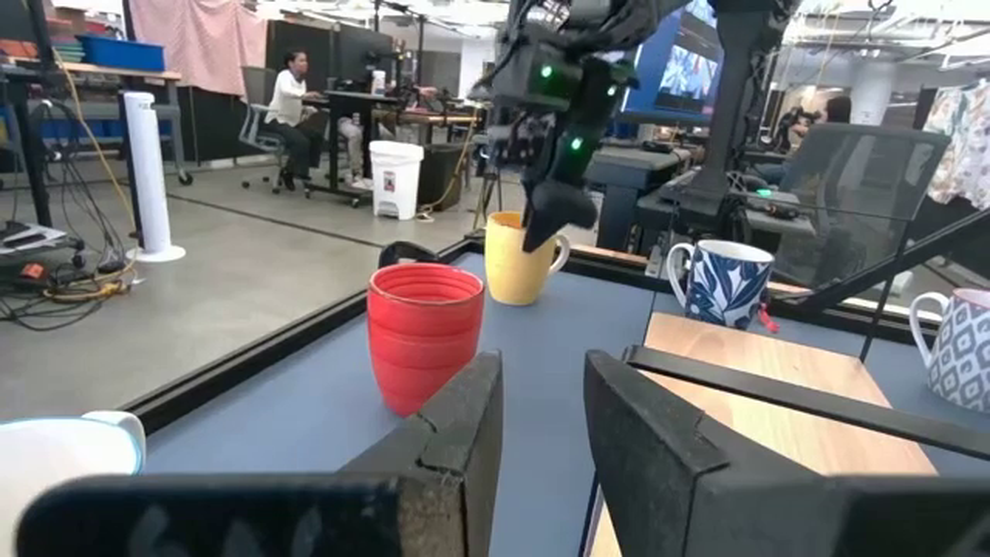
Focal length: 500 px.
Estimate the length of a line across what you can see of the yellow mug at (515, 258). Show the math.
True span ~ 10.8 cm
Edges: (484, 258), (566, 258)
Span in the image = 566 - 484 = 82 px
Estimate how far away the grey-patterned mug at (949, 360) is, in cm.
52.0
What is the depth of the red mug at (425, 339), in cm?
38.0
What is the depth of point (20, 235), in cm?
229.1
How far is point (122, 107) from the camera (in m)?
2.403
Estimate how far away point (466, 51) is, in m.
4.177
